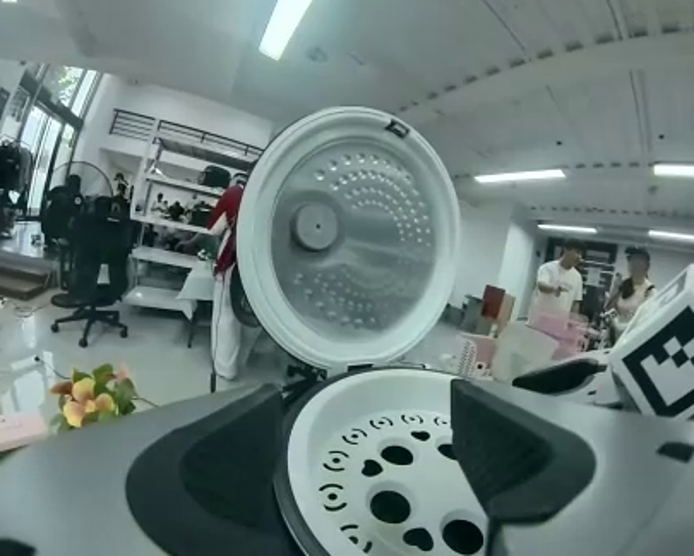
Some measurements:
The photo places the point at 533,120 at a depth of 2.1 meters.
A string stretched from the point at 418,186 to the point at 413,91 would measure 2.8 meters.
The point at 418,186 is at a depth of 0.3 meters.
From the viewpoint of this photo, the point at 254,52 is 2.0 meters away.
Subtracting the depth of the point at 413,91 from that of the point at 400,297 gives -2.0 meters.
